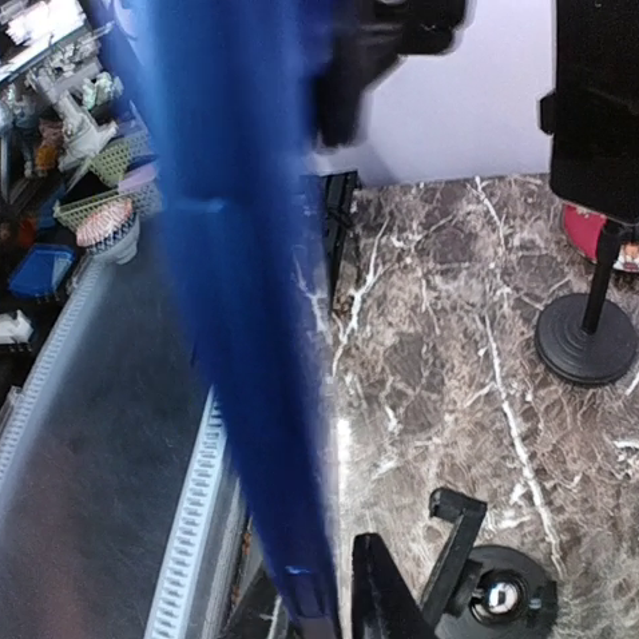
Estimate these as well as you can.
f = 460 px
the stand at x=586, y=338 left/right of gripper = right
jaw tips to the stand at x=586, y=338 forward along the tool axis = 29.8 cm
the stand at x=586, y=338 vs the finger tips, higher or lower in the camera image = higher
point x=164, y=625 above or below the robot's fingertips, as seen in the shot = below
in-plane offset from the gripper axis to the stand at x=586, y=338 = right 25.8 cm and down 10.4 cm
